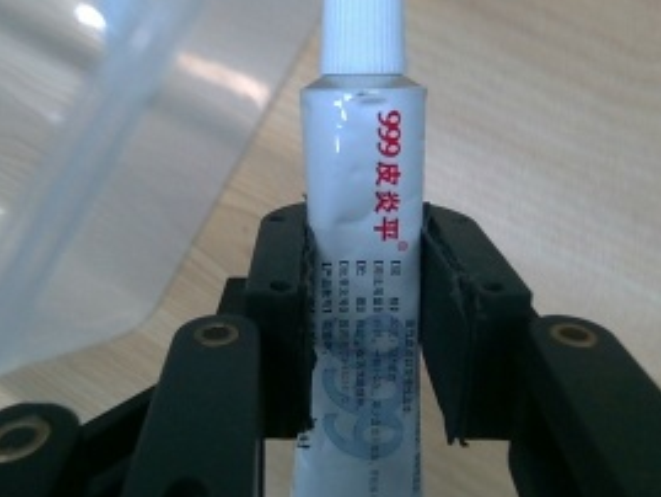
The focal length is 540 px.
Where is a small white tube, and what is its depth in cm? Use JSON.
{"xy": [357, 471], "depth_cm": 9.5}
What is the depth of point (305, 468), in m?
0.099
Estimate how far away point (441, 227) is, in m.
0.095
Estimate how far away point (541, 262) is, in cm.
18.6
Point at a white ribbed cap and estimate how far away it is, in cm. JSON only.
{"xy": [364, 43], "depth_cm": 9.2}
